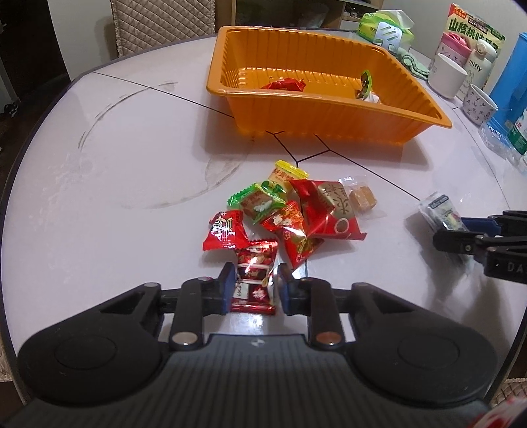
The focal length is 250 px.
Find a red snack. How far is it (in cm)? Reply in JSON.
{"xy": [326, 207], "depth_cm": 17.7}
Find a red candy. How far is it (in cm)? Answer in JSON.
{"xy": [251, 296], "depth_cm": 15.8}
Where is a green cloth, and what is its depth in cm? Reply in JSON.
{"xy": [418, 70], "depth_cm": 42.5}
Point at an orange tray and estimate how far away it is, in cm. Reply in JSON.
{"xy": [251, 57], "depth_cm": 32.7}
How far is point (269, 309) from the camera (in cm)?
15.7
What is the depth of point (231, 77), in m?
0.274
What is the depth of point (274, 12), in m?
1.101
